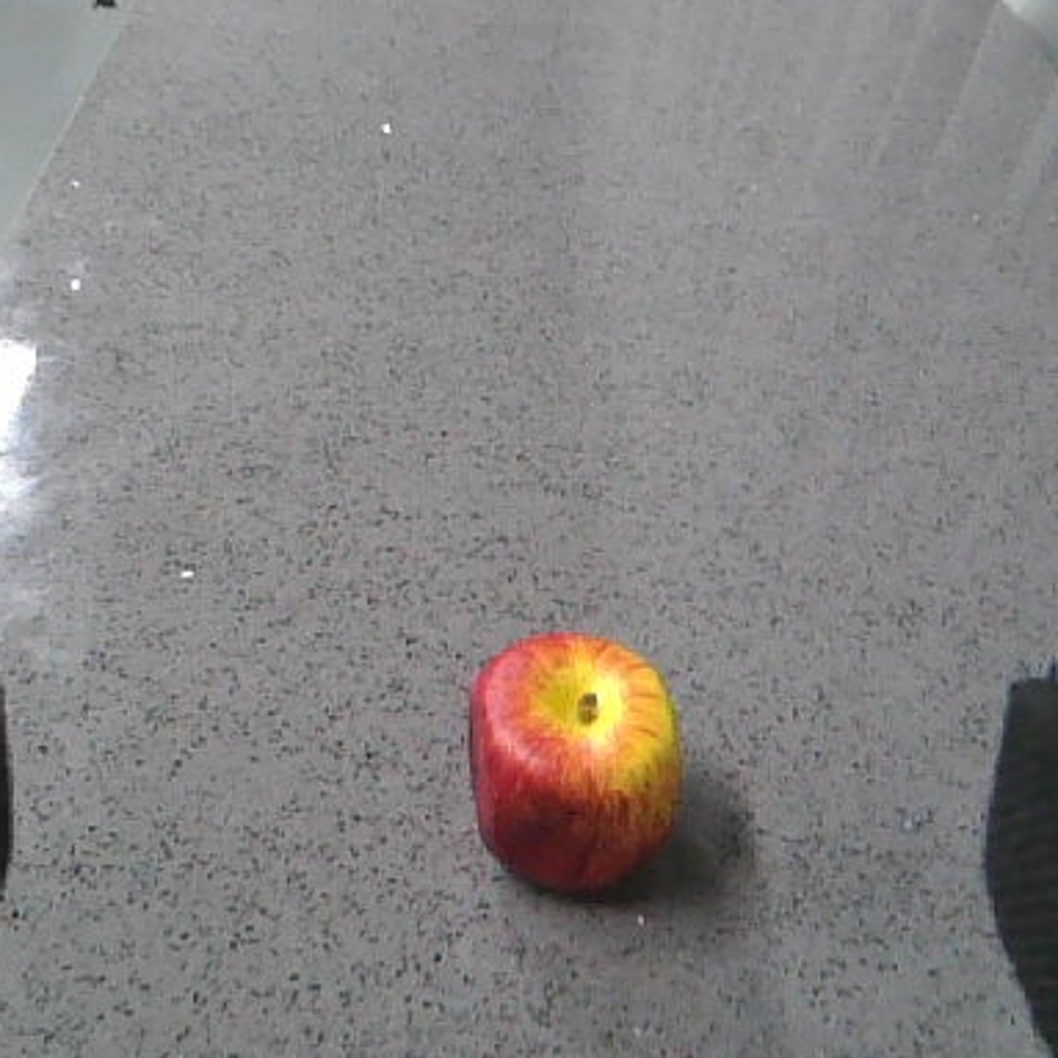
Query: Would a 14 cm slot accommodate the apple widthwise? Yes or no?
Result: Yes
